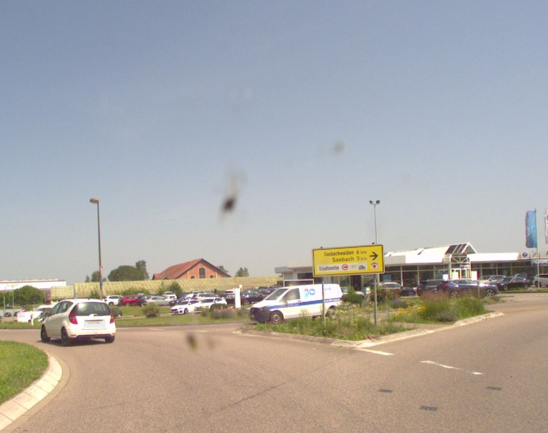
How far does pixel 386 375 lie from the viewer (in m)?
7.73

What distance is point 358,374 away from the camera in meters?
7.85

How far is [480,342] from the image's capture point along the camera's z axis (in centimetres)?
1245

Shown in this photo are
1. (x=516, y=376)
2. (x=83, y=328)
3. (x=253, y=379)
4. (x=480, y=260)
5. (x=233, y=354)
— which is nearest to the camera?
(x=253, y=379)

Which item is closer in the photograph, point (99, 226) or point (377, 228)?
point (99, 226)

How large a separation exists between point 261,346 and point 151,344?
11.6 feet

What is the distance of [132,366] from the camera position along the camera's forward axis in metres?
8.33

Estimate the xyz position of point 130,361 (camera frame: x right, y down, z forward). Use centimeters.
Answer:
(-329, 324, 904)

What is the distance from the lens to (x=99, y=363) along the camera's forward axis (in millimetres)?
8933

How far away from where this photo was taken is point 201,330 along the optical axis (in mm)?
18547

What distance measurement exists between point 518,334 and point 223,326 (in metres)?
11.7

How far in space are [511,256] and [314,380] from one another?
217 ft

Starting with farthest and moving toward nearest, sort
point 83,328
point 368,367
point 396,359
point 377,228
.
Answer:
point 377,228 → point 83,328 → point 396,359 → point 368,367

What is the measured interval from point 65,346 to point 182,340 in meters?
3.82

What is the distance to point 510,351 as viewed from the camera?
426 inches

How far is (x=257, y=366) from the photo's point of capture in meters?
8.58

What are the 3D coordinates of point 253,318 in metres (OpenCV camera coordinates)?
(-1.12, 5.12, 21.53)

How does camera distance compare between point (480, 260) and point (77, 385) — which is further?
point (480, 260)

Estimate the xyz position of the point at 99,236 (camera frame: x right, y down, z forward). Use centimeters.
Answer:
(-1157, 120, 2688)

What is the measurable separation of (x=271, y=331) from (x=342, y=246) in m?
3.94

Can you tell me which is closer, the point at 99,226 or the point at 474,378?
the point at 474,378

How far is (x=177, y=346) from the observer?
39.9ft

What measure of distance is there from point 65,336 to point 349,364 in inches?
366
